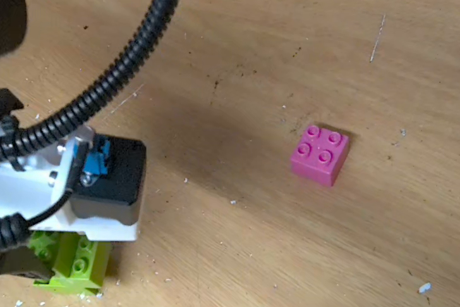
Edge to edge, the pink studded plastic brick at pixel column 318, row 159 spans 1.3 inches.
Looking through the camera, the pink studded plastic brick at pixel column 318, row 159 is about 11.7 inches away.
